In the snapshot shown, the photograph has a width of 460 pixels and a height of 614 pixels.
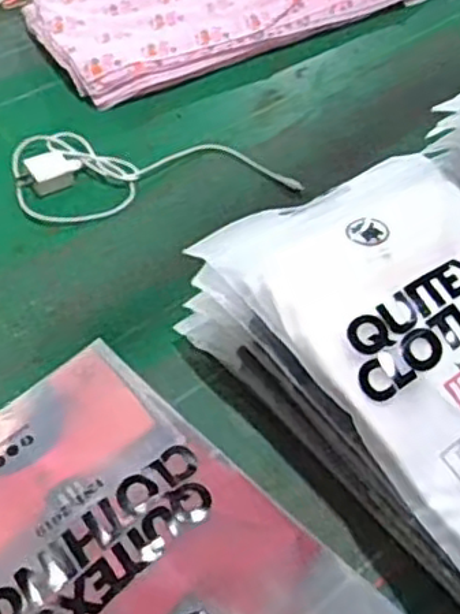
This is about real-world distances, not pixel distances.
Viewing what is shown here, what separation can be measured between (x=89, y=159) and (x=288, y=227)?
30.9cm

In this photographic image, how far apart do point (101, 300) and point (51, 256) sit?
0.268 feet

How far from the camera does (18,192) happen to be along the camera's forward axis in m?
0.874

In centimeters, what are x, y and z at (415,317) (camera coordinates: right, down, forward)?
(14.4, 0.8, 60.1)

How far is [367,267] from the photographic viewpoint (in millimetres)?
637

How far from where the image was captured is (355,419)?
56.9 cm

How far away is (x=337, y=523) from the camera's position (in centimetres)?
65.2

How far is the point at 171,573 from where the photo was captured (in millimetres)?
599

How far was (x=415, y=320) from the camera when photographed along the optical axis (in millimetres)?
601

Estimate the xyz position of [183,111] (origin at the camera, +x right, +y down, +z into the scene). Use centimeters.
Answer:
(-5.6, -24.1, 97.5)

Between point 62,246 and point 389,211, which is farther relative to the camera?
point 62,246

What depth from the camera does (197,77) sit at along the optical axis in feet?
3.234

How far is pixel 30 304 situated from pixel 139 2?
47.8 centimetres

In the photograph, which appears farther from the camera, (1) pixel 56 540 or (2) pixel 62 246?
(2) pixel 62 246

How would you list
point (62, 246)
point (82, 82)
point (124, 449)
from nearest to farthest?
point (124, 449), point (62, 246), point (82, 82)

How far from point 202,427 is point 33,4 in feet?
2.087

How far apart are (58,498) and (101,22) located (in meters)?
0.634

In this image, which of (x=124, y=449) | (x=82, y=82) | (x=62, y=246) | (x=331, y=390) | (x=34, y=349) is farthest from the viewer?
(x=82, y=82)

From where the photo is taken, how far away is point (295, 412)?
2.145 ft

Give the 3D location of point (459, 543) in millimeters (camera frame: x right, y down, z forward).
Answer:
(156, 161, 529)

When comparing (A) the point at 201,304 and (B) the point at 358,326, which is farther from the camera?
(A) the point at 201,304

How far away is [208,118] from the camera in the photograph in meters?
0.975

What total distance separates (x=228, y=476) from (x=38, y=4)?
693 millimetres
